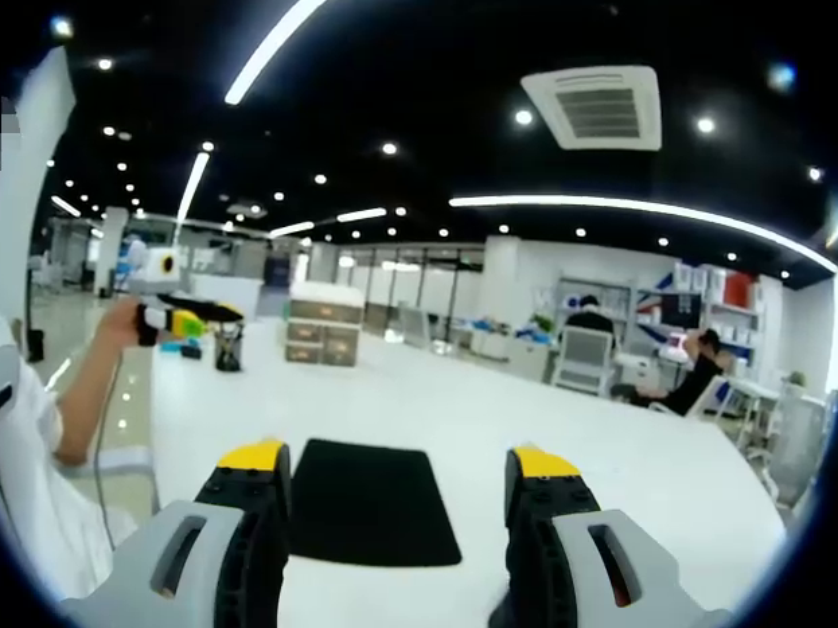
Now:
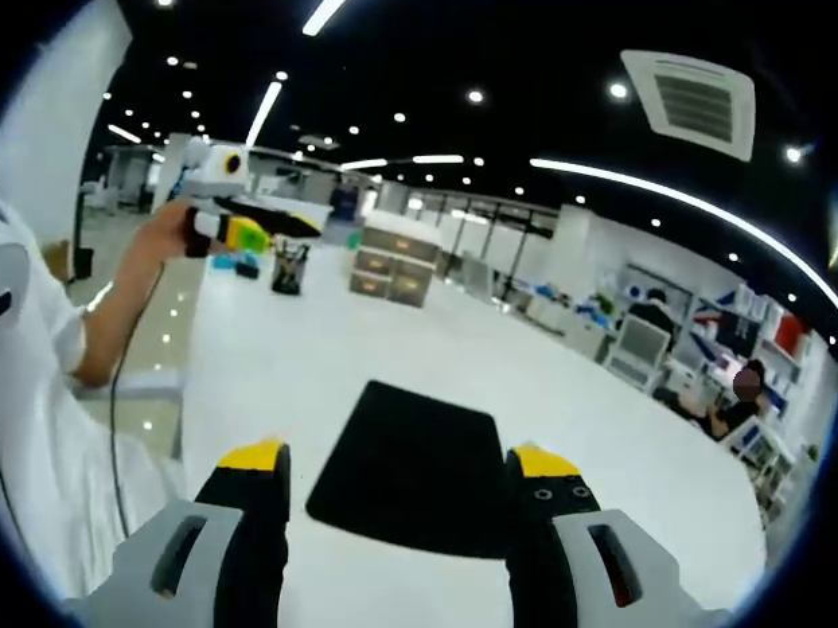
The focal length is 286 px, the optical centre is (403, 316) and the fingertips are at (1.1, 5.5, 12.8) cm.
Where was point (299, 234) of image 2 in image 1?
[230, 319]
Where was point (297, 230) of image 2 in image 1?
[227, 317]
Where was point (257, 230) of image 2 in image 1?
[195, 320]
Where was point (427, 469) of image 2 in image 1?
[367, 504]
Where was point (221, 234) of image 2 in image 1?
[168, 326]
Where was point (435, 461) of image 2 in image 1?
[373, 497]
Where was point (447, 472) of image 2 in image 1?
[385, 504]
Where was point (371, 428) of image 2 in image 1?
[315, 475]
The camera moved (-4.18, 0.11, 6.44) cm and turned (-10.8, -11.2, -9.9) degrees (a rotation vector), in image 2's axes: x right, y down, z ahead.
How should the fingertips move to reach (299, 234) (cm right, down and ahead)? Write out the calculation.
Match in image 1: (230, 319)
Lens distortion: too large to triangulate
Estimated depth ≈ 30.4 cm
Right of the camera ≈ -12.0 cm
Down from the camera ≈ -9.5 cm
Offset = (right, down, depth) - fingertips = (-12.0, -9.5, 30.4) - (1.1, 5.5, 12.8) = (-13.1, -15.0, 17.6) cm
Is that point where the fingertips would close? no
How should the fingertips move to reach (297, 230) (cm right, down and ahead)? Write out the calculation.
Match in image 1: (227, 317)
Lens distortion: too large to triangulate
Estimated depth ≈ 30.1 cm
Right of the camera ≈ -12.1 cm
Down from the camera ≈ -9.9 cm
Offset = (right, down, depth) - fingertips = (-12.1, -9.9, 30.1) - (1.1, 5.5, 12.8) = (-13.2, -15.4, 17.3) cm
Is that point where the fingertips would close? no
